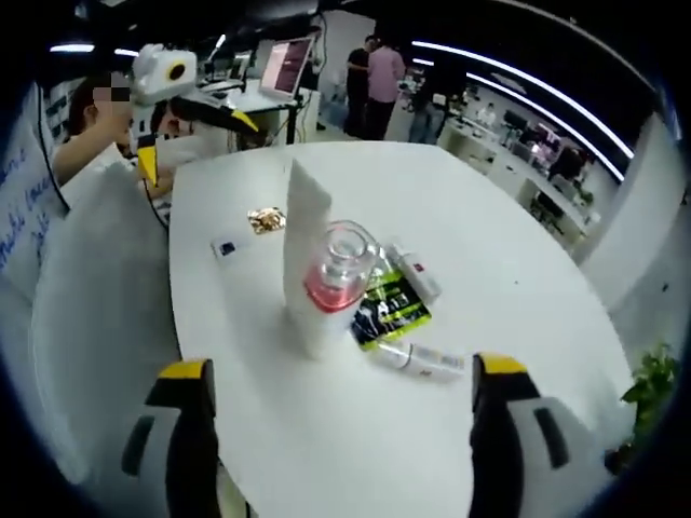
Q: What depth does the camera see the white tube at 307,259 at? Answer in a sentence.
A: The white tube at 307,259 sits 171mm from the camera.
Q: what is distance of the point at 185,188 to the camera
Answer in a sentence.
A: The depth of the point at 185,188 is 413mm.
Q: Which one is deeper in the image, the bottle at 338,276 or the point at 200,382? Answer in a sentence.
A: Of the point at 200,382 and the bottle at 338,276, the one with the larger depth is the bottle at 338,276.
